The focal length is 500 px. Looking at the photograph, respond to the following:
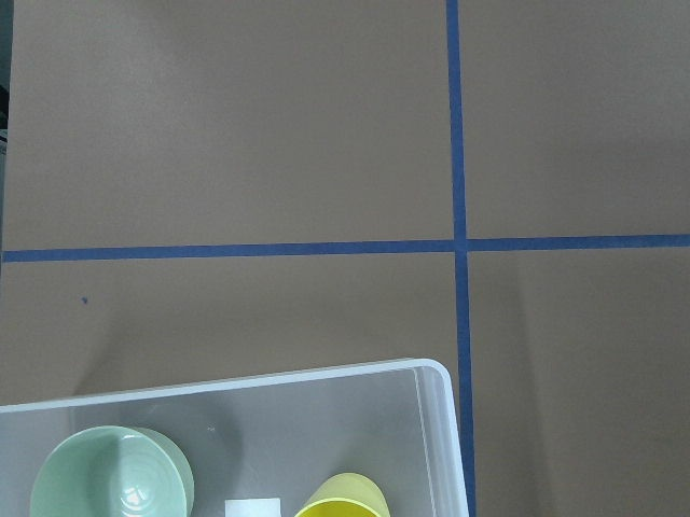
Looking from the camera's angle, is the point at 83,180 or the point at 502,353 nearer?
the point at 502,353

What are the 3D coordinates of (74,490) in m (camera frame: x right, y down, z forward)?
(-0.213, 0.181, 0.394)

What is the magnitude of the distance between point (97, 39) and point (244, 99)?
15.0cm

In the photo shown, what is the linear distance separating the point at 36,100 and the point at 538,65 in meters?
0.439

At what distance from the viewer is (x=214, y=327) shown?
1.363 feet

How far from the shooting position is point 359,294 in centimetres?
40.8

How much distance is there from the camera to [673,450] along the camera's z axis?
0.375 meters

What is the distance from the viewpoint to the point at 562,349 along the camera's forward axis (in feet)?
1.278

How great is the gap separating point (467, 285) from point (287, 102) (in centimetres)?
21.6

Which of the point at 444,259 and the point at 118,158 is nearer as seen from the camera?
the point at 444,259

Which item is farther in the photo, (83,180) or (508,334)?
(83,180)

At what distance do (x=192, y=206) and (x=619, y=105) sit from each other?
1.184 feet

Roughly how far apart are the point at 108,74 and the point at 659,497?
56.7cm

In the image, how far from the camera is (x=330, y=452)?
1.301 ft

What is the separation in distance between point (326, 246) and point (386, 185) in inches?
2.78

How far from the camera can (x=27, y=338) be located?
428mm

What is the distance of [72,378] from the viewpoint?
0.422m

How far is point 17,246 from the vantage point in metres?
0.437

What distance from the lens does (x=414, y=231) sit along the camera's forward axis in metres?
0.409

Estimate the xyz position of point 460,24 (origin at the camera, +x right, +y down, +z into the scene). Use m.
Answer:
(0.097, -0.200, 0.422)

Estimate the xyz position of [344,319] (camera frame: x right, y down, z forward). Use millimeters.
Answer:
(-1, 47, 407)
